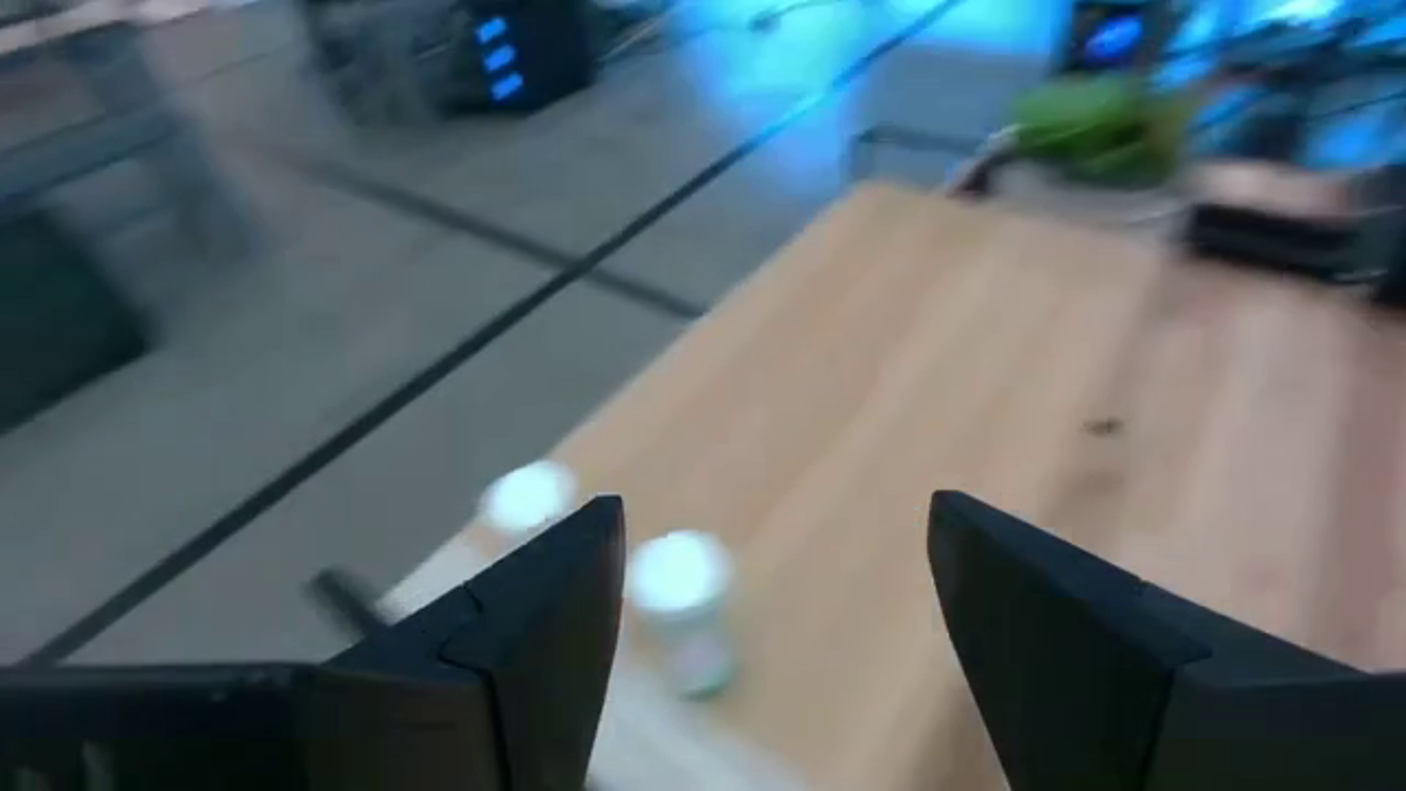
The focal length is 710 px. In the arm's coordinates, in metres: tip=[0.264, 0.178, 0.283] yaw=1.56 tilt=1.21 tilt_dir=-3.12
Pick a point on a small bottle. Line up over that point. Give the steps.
Small bottle: at (682, 570)
Spot straight below the gripper: below the picture
Error right in the picture ≈ -0.027 m
Error up in the picture ≈ 0.054 m
Picture right, in the arm's axes = (cos(yaw), sin(yaw)) = (cos(1.56), sin(1.56)) = (0.011, 1.000)
Picture up, in the arm's axes = (-sin(yaw), cos(yaw)) = (-1.000, 0.011)
Move = error right × picture right + error up × picture up = -0.027 × (0.011, 1.000) + 0.054 × (-1.000, 0.011) = (-0.054, -0.026) m
Goal = tip + move = (0.264, 0.178) + (-0.054, -0.026) = (0.210, 0.152) m
Length of the move = √((-0.054)² + (-0.026)²) = 0.060 m
Lined up already (within 0.02 m)? 0.060 ≥ 0.02, so no
